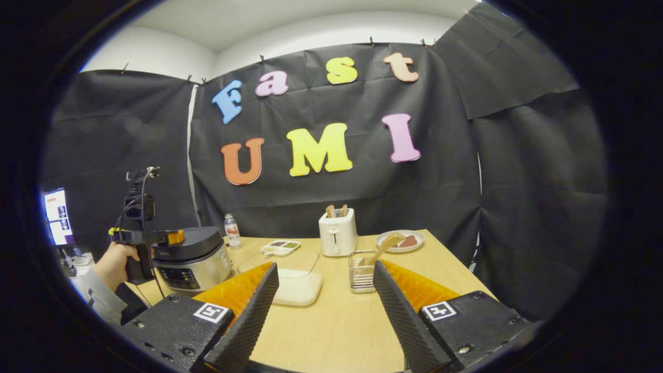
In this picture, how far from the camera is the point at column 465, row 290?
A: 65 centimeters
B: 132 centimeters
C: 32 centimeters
C
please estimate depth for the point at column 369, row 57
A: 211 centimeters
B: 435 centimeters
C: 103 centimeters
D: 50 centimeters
C
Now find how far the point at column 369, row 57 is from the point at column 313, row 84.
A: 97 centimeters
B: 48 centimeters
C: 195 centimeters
B
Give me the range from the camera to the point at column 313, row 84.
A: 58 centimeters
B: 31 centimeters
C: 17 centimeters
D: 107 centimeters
D
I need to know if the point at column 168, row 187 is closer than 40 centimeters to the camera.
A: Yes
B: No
B
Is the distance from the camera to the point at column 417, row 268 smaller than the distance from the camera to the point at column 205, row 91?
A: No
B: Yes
B
